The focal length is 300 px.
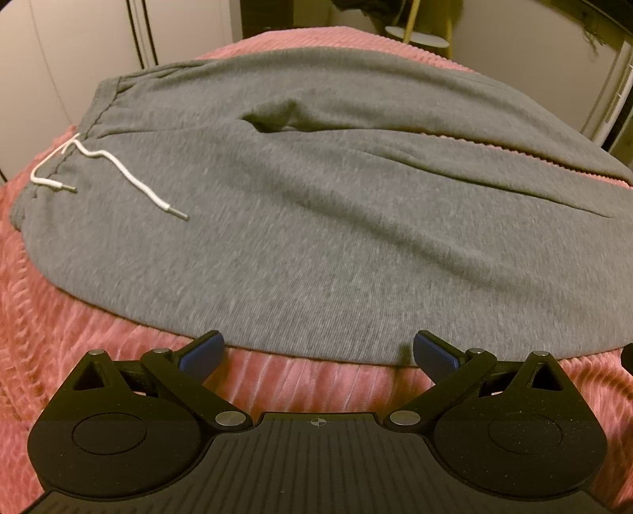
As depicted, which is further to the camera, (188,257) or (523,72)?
(523,72)

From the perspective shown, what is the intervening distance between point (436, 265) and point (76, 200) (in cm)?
32.6

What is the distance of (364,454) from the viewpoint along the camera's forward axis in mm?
52

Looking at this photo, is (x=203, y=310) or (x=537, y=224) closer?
(x=203, y=310)

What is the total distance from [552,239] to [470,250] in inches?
4.28

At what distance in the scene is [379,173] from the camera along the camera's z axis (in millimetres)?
240

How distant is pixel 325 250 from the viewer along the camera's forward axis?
7.73 inches

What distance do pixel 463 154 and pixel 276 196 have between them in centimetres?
19.8

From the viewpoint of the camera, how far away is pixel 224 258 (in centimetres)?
18.9

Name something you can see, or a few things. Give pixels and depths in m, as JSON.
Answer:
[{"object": "white drawstring", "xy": [137, 184], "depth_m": 0.220}, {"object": "pink ribbed bedspread", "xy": [71, 340], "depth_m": 0.162}]

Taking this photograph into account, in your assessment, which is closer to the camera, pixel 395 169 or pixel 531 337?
pixel 531 337

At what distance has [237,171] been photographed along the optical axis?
0.754ft

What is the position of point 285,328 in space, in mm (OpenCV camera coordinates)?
(-19, 38, 166)

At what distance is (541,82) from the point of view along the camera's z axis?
118.5 cm

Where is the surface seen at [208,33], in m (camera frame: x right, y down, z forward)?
(-0.516, -1.077, 1.006)

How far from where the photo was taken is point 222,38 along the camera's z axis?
3.551ft

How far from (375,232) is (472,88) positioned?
32.4 centimetres

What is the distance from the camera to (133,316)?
0.17 metres
